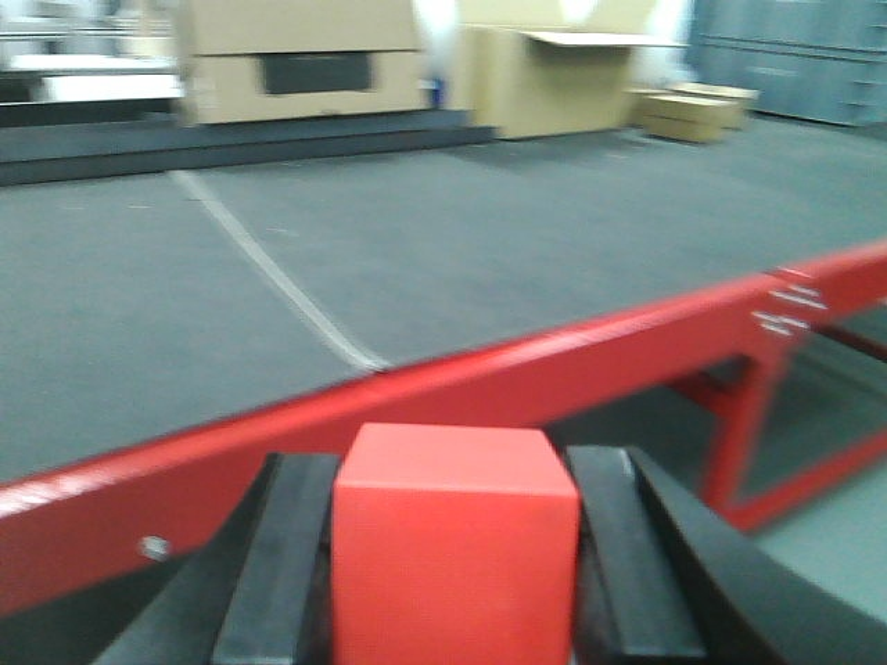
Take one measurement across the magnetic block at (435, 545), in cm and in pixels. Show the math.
Actual span ≈ 3.4 cm
Edge pixels: (332, 543), (577, 549)
Apparent span = √((577 − 332)² + (549 − 543)²) = 245 px
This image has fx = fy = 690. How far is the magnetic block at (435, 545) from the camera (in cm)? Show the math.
Distance = focal length × actual span ÷ apparent span = 690 × 3.4 ÷ 245 = 9.6 cm
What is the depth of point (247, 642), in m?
0.074
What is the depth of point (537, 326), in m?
0.778
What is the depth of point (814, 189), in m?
1.449
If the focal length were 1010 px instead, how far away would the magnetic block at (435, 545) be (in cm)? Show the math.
Distance = focal length × actual span ÷ apparent span = 1010 × 3.4 ÷ 245 = 14.0 cm
